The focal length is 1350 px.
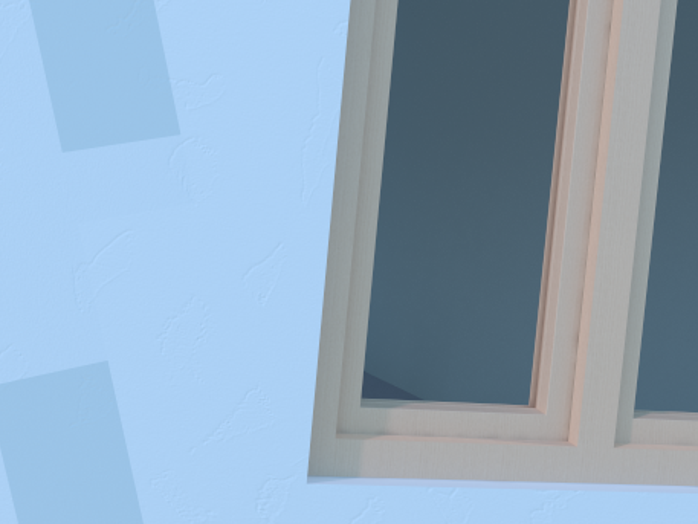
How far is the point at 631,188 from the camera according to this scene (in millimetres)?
2364

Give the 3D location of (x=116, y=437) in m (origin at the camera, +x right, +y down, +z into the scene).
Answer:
(-0.35, 0.27, 2.02)

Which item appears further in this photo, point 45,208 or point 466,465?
point 466,465

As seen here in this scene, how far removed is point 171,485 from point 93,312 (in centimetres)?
29

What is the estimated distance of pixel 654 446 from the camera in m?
2.44

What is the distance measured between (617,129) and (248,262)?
2.29 ft

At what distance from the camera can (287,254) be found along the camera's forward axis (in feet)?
6.87

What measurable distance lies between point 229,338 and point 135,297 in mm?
163

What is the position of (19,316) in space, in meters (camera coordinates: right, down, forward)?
(-0.48, 0.08, 1.95)

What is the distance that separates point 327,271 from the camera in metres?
2.18

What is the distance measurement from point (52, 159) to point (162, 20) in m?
0.26

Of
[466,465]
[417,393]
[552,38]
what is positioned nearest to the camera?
[466,465]

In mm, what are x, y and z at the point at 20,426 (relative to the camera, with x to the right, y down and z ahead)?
(-484, 244, 1963)

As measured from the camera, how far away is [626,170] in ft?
7.73

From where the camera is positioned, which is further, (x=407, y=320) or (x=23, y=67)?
(x=407, y=320)

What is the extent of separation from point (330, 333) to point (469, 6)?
236 inches

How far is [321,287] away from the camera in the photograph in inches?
83.3

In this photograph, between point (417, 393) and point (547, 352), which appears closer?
point (547, 352)

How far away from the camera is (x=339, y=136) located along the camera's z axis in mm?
2167

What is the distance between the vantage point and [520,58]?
7.21 meters

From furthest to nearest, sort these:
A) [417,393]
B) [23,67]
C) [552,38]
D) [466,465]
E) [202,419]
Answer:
[417,393] > [552,38] > [466,465] > [202,419] > [23,67]

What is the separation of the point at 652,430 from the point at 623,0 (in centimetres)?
74

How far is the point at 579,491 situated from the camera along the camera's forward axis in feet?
7.58
